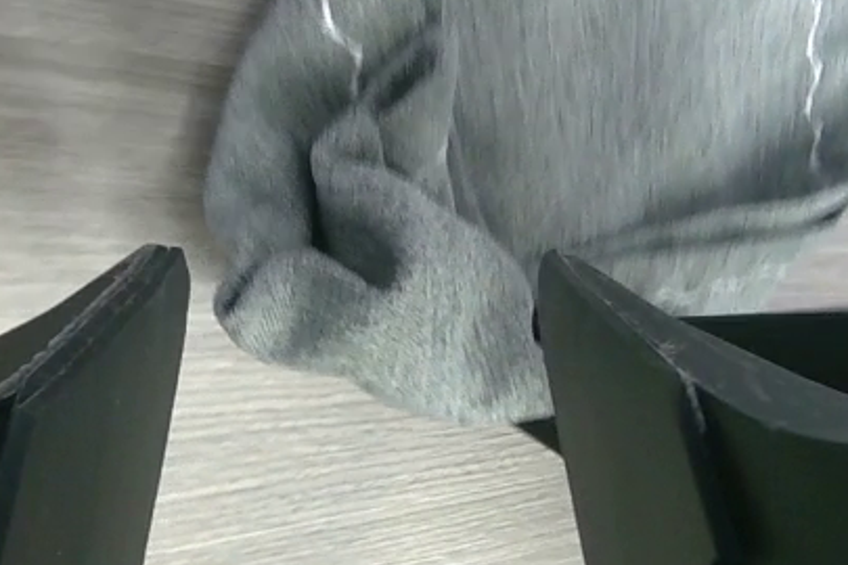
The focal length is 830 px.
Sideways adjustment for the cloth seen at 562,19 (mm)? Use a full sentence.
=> The sideways correction needed to align the end effector with the cloth seen at 562,19 is 55mm to the right.
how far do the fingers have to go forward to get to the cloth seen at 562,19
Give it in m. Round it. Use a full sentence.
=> The remaining forward travel before the fingers are even with the cloth seen at 562,19 is 0.10m.
